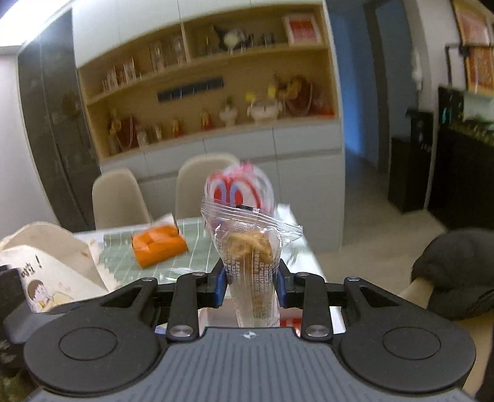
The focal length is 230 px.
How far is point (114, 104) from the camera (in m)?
1.405
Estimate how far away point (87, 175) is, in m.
1.474
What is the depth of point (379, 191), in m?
2.301
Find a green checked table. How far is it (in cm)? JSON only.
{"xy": [198, 247], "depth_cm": 64.2}
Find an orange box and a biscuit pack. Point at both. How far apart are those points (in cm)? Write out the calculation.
Orange box: at (159, 246), depth ≈ 59.5 cm
Biscuit pack: at (252, 263), depth ≈ 11.4 cm
Difference across the image ≈ 25.9 cm
Depth difference = 59.5 − 11.4 = 48.1 cm
Total distance = √(difference across the image² + depth difference²) = √(25.9² + 48.1²) = 54.6 cm
